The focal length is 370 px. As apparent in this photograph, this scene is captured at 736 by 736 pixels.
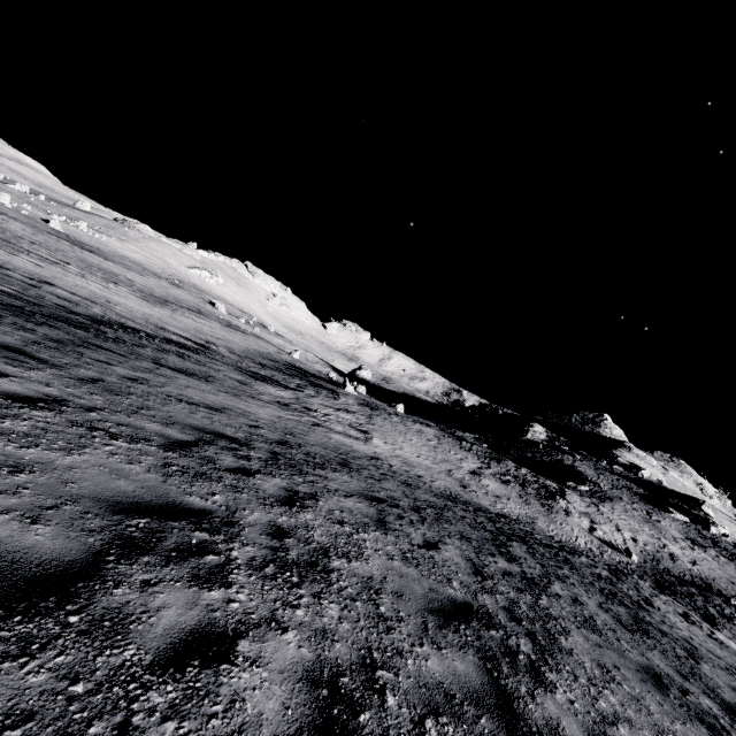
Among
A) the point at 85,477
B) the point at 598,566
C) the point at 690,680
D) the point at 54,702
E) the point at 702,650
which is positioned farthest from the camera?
the point at 598,566

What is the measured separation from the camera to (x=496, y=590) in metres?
6.80

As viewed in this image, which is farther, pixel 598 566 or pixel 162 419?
pixel 598 566

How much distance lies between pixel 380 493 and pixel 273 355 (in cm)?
3177

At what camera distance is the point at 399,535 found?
23.9ft

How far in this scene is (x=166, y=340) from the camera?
1838cm

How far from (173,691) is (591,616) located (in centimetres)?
899

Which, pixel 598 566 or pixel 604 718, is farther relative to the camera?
pixel 598 566

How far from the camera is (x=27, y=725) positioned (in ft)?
5.77

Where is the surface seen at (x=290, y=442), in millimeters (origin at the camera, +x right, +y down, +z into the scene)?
(-2322, 2219, 11008)

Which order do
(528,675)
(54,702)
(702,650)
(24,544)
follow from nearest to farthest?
(54,702)
(24,544)
(528,675)
(702,650)

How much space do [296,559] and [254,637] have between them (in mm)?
1543

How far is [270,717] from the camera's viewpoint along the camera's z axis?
2.37 meters

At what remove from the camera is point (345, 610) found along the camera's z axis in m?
3.94

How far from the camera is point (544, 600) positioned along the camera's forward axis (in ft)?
24.8

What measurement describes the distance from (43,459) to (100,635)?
8.51 ft

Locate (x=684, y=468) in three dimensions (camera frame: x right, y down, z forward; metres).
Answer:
(62.36, 19.81, 72.44)

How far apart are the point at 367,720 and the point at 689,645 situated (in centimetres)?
1152

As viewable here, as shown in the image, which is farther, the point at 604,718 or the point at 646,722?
the point at 646,722

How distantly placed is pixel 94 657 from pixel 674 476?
86775 mm

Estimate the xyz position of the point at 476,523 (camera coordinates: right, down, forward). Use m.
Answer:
(3.60, 5.16, 12.19)

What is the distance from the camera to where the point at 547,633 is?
5.98 meters

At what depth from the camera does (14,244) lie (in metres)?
23.5
